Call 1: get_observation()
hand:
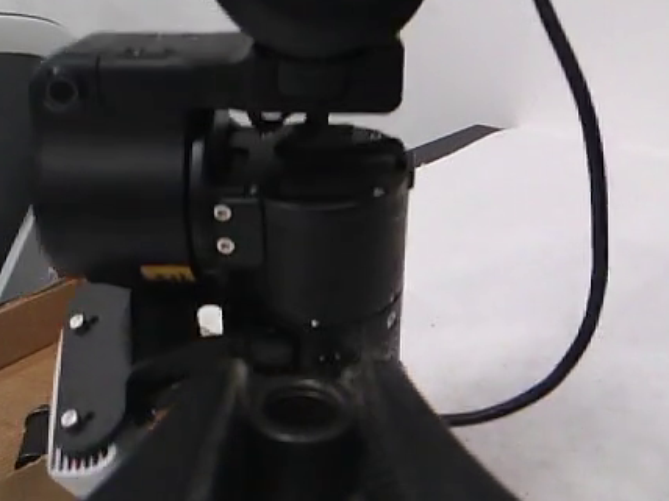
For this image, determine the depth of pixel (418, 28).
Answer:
~0.943 m
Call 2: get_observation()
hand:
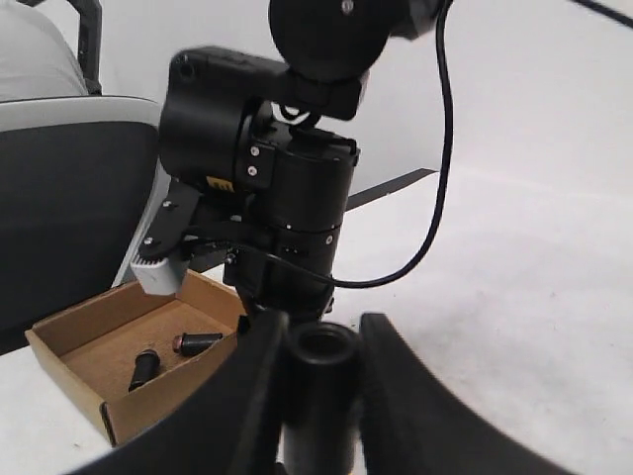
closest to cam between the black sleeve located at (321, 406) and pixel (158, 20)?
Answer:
the black sleeve located at (321, 406)
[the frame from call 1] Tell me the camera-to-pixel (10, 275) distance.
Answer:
~0.768 m
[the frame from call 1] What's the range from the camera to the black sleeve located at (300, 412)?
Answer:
~0.107 m
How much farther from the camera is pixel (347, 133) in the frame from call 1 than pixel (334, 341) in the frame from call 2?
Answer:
0.135 m
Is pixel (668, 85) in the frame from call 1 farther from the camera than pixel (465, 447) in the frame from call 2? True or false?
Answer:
true
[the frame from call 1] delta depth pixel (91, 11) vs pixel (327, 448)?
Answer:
~1.396 m
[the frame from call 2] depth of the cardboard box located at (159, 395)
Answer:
~0.372 m
